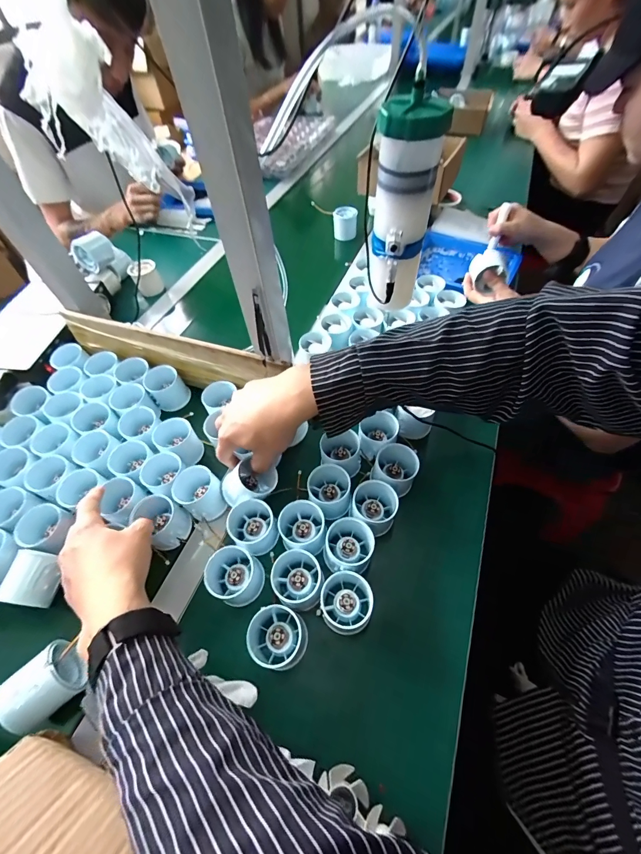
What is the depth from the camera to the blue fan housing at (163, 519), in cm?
42.0
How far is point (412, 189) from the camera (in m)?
0.31
